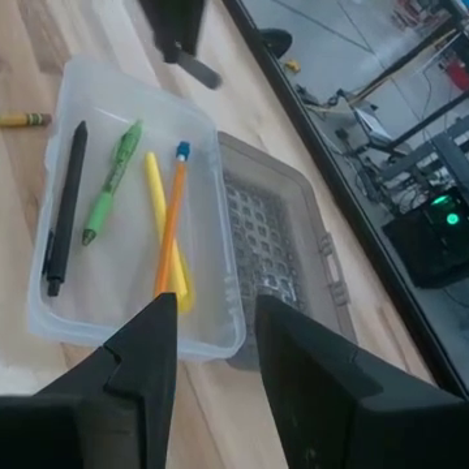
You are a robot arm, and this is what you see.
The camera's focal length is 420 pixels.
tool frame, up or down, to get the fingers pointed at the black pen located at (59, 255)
In gripper coordinates, pointing straight at the black pen located at (59, 255) requires the gripper to move down.

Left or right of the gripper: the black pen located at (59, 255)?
Relative to my fingers, the black pen located at (59, 255) is on my left.

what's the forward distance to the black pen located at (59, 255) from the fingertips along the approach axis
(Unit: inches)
Along the gripper's pointing direction, the black pen located at (59, 255) lies ahead of the fingertips by 5.2 inches.

